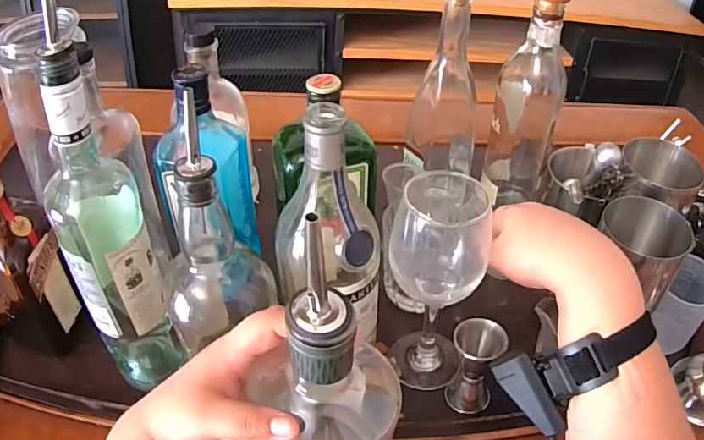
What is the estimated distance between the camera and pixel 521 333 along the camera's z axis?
49.2 centimetres

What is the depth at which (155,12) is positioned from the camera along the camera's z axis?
5.174ft

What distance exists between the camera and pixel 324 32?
1.44 m

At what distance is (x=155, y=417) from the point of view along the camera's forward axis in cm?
27.9

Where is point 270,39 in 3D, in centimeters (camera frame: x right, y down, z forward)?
(-25.3, -51.5, 145.3)

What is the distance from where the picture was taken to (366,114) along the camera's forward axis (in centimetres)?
80.2

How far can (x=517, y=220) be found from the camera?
375 mm

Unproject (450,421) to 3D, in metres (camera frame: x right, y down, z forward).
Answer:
(0.080, 0.185, 0.443)

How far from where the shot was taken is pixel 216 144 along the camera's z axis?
462 millimetres

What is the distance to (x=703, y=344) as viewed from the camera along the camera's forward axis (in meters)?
0.46

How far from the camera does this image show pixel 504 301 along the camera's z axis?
1.766 feet

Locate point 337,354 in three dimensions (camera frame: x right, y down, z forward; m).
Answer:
(-0.008, 0.063, 0.239)
